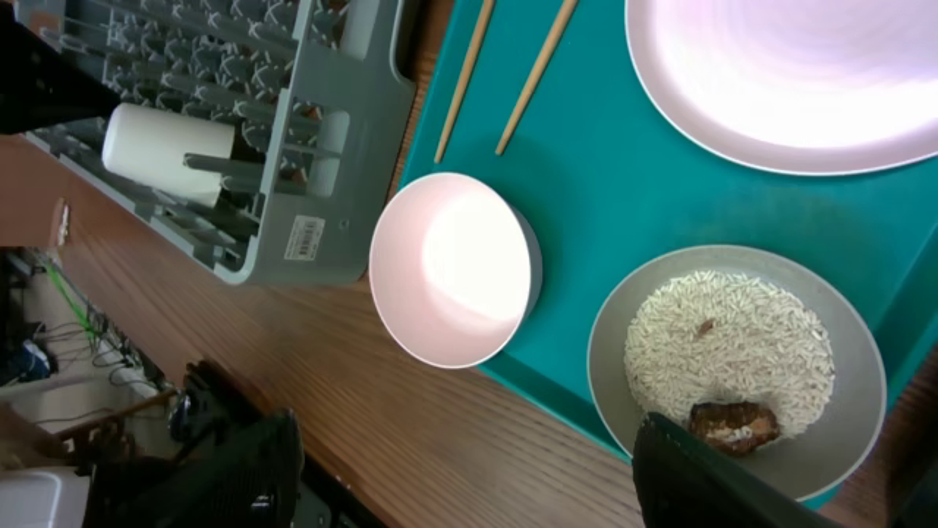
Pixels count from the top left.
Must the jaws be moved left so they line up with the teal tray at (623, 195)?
No

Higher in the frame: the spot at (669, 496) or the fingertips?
The fingertips

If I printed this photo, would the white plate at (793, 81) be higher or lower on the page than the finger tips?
Higher

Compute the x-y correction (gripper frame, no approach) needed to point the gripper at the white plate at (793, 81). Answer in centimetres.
16.1 cm right; 5.6 cm up

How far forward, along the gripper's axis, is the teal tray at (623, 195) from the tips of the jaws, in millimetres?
201 mm

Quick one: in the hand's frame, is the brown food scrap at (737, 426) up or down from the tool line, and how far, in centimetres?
9.6 cm down

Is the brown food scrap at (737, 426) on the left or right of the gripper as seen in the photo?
Right

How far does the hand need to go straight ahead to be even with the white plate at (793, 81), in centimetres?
17.7 cm

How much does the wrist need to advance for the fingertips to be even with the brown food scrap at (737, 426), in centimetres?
10.4 cm

